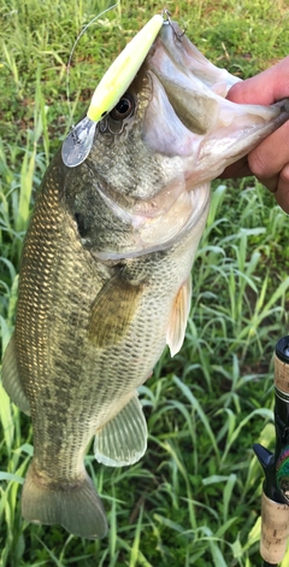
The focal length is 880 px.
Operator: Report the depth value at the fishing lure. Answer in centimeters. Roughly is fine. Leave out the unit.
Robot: 53
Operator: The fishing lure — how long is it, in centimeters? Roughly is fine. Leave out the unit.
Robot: 11
